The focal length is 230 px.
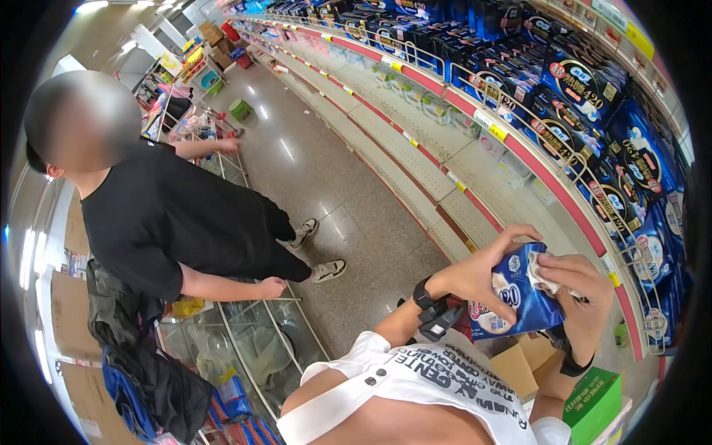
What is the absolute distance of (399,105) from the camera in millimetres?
793

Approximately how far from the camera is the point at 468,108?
0.371 meters

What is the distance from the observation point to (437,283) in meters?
0.277

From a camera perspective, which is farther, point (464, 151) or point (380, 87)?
point (380, 87)

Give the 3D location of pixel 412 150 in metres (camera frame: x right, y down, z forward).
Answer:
(0.286, -0.339, 1.058)

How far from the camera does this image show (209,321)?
108.4 cm

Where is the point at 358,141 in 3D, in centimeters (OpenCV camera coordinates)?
(3.1, -55.2, 154.4)

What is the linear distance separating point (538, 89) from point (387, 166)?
1185 millimetres

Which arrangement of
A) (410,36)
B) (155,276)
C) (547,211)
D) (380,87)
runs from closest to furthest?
1. (410,36)
2. (155,276)
3. (547,211)
4. (380,87)

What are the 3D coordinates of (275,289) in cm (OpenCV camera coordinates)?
(-28.2, 25.3, 75.7)

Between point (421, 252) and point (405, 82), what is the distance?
1.005 meters

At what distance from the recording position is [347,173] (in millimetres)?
1774

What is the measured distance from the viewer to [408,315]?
1.050 ft

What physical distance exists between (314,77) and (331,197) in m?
0.984

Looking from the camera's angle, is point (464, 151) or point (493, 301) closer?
point (493, 301)

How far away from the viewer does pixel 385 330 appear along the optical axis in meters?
0.342

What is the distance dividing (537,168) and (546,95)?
5.30 inches

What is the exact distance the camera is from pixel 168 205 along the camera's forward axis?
42.5 centimetres

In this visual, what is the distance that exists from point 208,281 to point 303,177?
4.713ft

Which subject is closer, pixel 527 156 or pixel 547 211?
pixel 527 156

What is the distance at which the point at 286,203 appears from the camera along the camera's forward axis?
5.837 ft

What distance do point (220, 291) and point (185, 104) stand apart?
7.657 ft

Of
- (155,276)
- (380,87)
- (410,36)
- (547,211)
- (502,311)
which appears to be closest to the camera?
(502,311)
